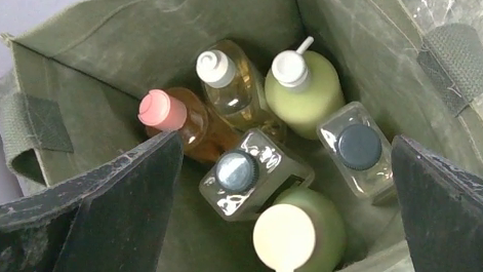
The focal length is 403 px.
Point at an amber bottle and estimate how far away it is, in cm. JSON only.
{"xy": [221, 75], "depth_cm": 35.5}
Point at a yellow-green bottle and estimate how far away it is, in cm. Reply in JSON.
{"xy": [298, 82], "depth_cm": 36.1}
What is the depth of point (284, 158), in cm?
34.1
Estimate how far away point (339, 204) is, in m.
0.469
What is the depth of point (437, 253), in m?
0.104
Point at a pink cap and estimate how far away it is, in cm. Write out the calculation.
Position in the image: (162, 112)
Edges: (141, 101), (184, 123)
Apparent size = sqrt((184 - 141)**2 + (123 - 101)**2) = 48 px
Real size ~ 4.1 cm
Distance from the camera = focal length * real size / apparent size = 403 * 4.1 / 48 = 34.4 cm
